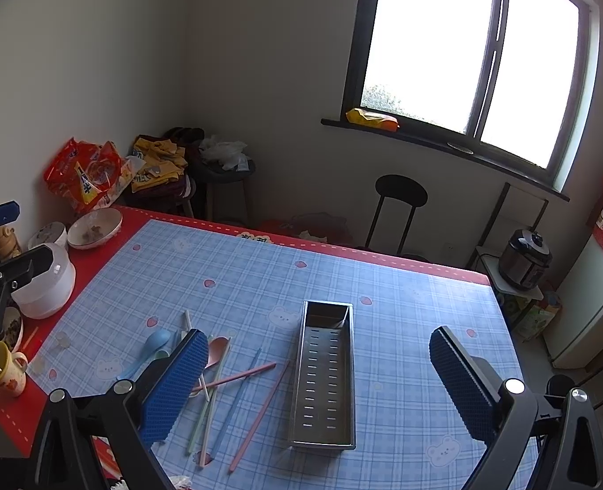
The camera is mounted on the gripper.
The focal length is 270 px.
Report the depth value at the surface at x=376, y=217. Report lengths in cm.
126.0 centimeters
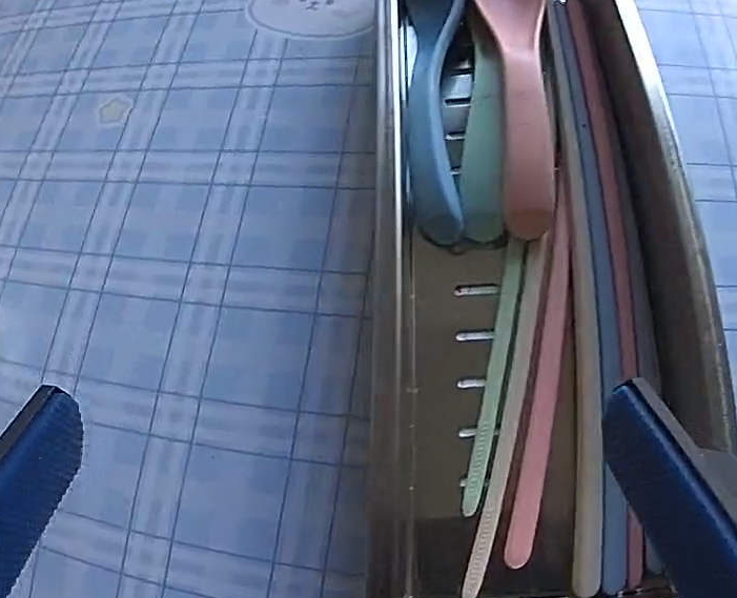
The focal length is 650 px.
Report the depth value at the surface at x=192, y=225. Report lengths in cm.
24.3 centimeters
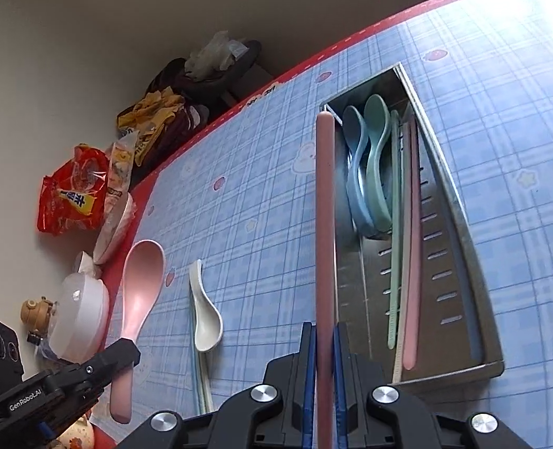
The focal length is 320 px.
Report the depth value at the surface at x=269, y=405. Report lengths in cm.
7.3 centimeters
